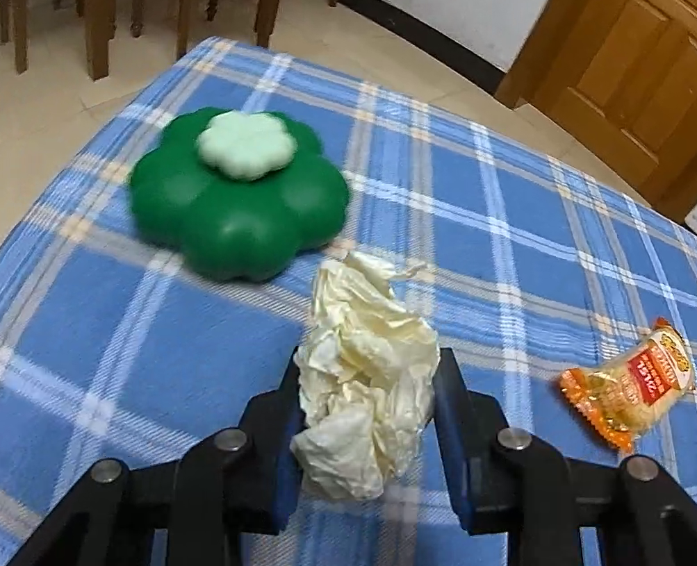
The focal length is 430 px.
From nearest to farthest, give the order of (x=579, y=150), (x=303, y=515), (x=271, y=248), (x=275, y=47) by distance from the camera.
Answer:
(x=303, y=515)
(x=271, y=248)
(x=275, y=47)
(x=579, y=150)

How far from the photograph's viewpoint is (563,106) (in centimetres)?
166.2

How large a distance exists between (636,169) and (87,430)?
2.080 metres

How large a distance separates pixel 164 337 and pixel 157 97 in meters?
0.154

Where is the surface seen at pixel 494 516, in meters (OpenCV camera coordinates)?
(0.024, 0.041, 0.063)

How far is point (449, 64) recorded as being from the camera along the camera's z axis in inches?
68.30

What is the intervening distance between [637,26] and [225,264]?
1.945 m

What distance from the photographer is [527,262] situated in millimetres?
219

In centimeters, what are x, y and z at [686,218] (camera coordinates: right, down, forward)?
(138.8, -24.0, 134.0)

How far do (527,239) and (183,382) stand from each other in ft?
0.640

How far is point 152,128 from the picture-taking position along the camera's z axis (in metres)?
0.200

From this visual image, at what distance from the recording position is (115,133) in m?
0.191

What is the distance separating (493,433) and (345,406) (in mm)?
32

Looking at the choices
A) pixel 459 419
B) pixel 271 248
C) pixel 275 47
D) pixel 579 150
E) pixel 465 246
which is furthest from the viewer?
pixel 579 150

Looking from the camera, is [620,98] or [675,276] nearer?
[675,276]

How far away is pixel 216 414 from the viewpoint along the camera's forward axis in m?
0.133

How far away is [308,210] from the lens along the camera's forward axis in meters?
0.168

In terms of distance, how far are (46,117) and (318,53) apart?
1024mm

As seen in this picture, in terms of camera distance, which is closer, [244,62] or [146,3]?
[244,62]

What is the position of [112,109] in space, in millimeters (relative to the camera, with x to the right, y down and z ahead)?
(-681, -475, 1011)

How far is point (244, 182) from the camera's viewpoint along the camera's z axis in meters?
0.158

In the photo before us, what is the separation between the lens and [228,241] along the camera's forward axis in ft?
0.488

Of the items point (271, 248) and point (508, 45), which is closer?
point (271, 248)
